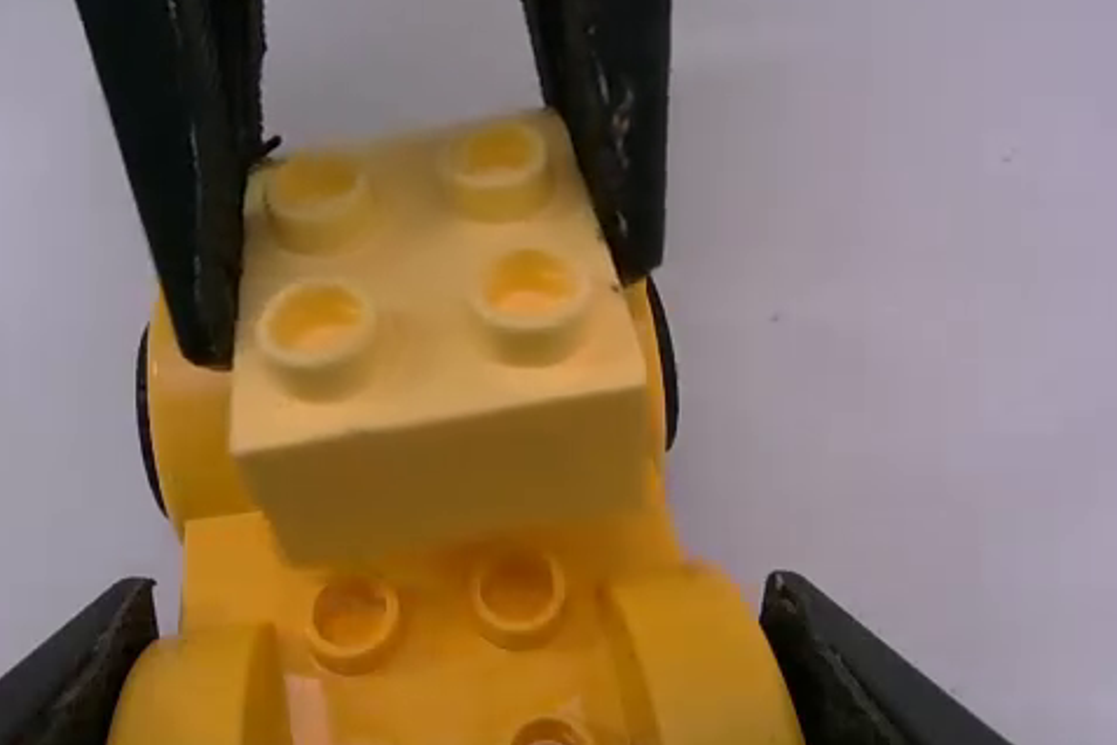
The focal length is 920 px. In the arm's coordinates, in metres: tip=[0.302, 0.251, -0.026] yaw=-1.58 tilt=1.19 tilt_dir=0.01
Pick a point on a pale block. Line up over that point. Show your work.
Pale block: pixel (439, 455)
Spot straight below the gripper: (468, 631)
Offset right in the picture ~ -0.001 m
Offset up in the picture ~ 0.002 m
Picture right, in the arm's axes = (cos(yaw), sin(yaw)) = (cos(-1.58), sin(-1.58)) = (-0.009, -1.000)
Picture up, in the arm's axes = (-sin(yaw), cos(yaw)) = (1.000, -0.009)
Move = offset right * picture right + offset up * picture up = -0.001 * (-0.009, -1.000) + 0.002 * (1.000, -0.009) = (0.002, 0.001) m
Goal = tip + move = (0.302, 0.251) + (0.002, 0.001) = (0.304, 0.252) m
Length of the move = sqrt(0.002**2 + 0.001**2) = 0.002 m
Lined up already (within 0.02 m)? 0.002 < 0.02, so yes
